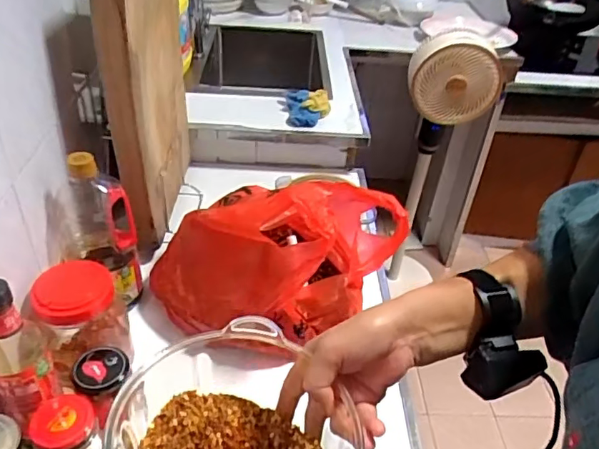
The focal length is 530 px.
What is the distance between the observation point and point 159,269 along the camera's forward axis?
2.773 ft

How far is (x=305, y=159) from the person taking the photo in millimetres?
1197

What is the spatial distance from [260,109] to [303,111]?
15.7 cm

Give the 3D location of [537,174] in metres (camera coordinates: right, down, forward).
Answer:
(0.920, -0.195, 2.039)

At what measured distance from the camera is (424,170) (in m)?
1.724

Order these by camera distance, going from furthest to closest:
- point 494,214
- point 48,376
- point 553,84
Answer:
point 494,214
point 553,84
point 48,376

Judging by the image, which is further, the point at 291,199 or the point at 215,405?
the point at 291,199

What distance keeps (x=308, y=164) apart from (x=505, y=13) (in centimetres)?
119.4

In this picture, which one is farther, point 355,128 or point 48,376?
point 355,128

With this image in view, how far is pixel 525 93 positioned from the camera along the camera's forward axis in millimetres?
1699

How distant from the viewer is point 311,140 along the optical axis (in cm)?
117.4

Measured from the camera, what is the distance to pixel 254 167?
122.8cm

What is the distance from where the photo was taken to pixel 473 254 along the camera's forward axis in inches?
88.29

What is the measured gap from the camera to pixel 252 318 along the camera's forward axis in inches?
17.56

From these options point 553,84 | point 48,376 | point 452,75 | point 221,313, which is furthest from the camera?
point 553,84

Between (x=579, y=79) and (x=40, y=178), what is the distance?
5.405 ft

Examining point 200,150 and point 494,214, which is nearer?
point 200,150

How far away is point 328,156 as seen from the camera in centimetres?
120.4

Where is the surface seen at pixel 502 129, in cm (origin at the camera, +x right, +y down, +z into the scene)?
(70.4, -33.0, 182.9)

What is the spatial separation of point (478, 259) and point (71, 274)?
1.901m

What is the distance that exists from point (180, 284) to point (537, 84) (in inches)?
54.63

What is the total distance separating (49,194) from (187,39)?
2.681 feet

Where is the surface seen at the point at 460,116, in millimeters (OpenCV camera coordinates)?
(445, -299, 1459)
